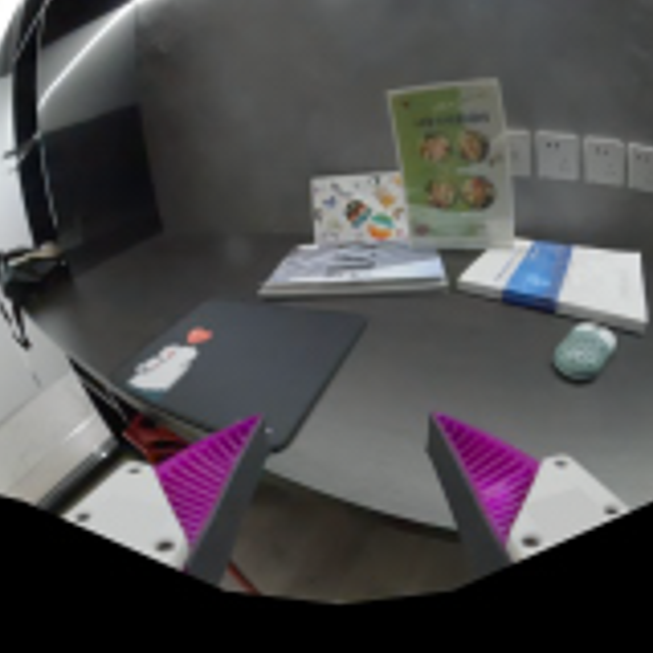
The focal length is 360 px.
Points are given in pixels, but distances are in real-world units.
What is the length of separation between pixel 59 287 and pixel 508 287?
3.550 feet

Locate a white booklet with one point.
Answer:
[553, 279]

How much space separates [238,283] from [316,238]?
0.219 m

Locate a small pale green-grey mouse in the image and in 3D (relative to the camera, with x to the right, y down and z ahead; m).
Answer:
[585, 348], at (0.278, 0.034, 0.311)

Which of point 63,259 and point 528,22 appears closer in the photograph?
point 528,22

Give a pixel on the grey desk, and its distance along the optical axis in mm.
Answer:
(414, 377), 371 mm

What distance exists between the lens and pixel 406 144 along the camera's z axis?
1.920ft

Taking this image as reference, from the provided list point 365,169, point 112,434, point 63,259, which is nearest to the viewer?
point 365,169

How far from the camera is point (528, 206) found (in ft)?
1.942

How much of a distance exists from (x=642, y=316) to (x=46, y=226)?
143.1 cm

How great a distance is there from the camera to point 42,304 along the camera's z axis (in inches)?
28.01

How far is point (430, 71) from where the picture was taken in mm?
542

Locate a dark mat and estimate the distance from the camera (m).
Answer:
(242,361), 0.431 m

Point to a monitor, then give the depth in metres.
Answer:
(95,173), 0.860 metres

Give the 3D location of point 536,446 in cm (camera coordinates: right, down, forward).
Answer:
(18.0, 11.1, 25.9)

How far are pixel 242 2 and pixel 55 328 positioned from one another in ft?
2.964

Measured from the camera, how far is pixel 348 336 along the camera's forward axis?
0.447 m

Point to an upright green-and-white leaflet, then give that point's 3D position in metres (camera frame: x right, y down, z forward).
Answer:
[446,153], at (0.215, -0.304, 0.556)

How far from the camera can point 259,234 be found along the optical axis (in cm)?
93.8

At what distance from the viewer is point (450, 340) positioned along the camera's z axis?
417 mm

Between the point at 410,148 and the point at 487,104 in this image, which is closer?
the point at 487,104

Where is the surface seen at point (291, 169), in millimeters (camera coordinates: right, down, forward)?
(-87, -376, 801)

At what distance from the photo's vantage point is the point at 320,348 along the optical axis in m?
0.434
